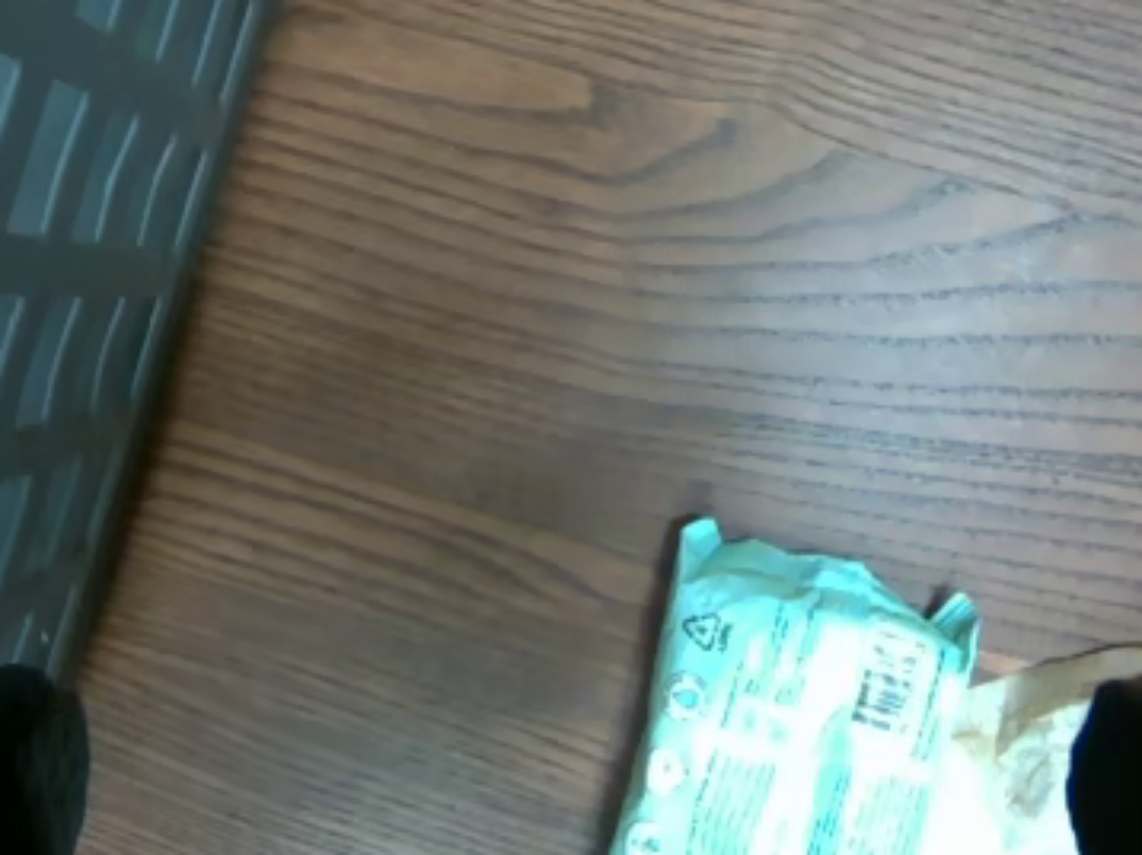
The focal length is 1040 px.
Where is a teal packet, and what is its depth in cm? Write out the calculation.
Pixel: (808, 681)
Endpoints: (650, 726), (929, 794)
Apparent size = √((929 - 650)² + (794 - 726)²) = 287 px
Actual size ≈ 7.0 cm
Depth = focal length × actual size / apparent size = 1040 × 7.0 / 287 = 25.4 cm
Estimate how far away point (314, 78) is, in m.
0.29
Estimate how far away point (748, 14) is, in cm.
27.8
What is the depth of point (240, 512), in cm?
29.0
